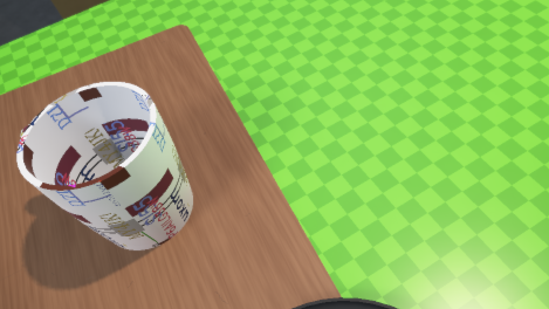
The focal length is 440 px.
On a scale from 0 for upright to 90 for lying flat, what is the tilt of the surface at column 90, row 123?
3°

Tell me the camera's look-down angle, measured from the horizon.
51°

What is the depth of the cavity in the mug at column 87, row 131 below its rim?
83 millimetres

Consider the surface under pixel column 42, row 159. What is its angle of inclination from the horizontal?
88°

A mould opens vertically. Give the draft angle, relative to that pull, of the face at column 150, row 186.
4°

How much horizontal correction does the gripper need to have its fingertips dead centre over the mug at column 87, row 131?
207 millimetres

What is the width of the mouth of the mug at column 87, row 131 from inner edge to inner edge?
74 millimetres

